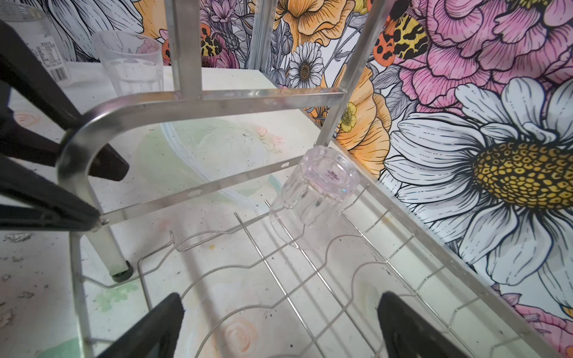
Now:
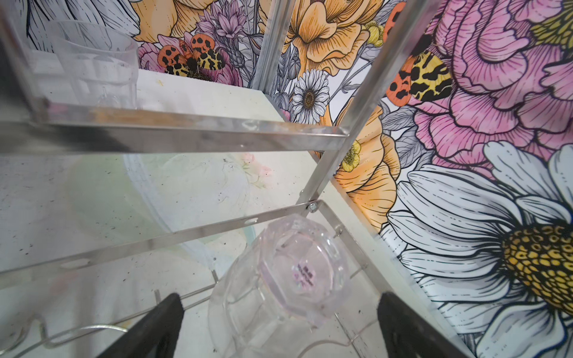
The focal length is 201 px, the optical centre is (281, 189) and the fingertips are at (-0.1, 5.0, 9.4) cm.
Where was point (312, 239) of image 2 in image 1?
[332, 160]
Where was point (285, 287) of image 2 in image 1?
[324, 179]
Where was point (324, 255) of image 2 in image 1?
[341, 168]
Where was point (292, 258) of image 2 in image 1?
[324, 168]
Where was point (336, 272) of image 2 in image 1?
[353, 174]
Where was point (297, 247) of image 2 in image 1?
[328, 163]
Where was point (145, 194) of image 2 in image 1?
[194, 166]
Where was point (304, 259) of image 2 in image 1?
[331, 168]
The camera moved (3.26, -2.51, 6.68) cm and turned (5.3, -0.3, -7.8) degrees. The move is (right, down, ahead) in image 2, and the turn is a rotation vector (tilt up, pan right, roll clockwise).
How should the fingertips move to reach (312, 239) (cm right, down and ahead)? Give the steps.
Same point in image 1: (332, 160)
Lens distortion: small, but non-square pixels can throw off triangulation
Depth ≈ 10.3 cm
Right of the camera ≈ 1.6 cm
Down from the camera ≈ 2.4 cm
Offset = (right, down, depth) - fingertips = (1.6, 2.4, 10.3) - (-0.1, 5.0, 9.4) = (1.7, -2.6, 0.9) cm
Between the fingers? no
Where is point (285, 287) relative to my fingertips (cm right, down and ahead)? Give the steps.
Same point in image 1: (324, 179)
Lens distortion: small, but non-square pixels can throw off triangulation
Depth ≈ 8.7 cm
Right of the camera ≈ 0.2 cm
Down from the camera ≈ 4.0 cm
Offset = (right, down, depth) - fingertips = (0.2, 4.0, 8.7) - (-0.1, 5.0, 9.4) = (0.3, -1.0, -0.7) cm
Between the fingers? maybe
